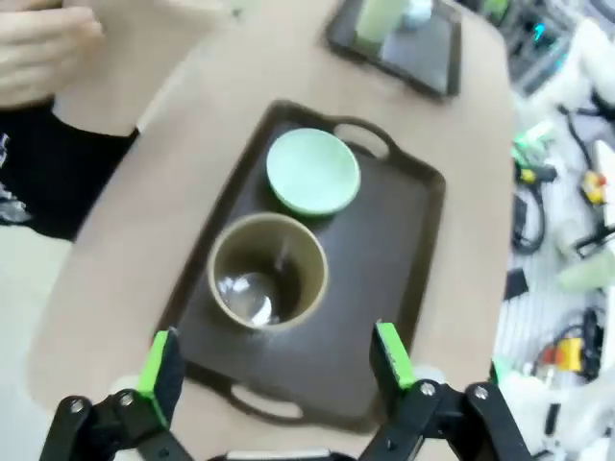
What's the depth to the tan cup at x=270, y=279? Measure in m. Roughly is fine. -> 0.41 m.
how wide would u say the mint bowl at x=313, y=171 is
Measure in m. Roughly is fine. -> 0.12 m.
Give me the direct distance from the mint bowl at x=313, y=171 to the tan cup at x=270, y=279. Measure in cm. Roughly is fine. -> 14 cm.
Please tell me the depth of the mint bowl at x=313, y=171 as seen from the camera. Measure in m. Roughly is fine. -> 0.42 m.
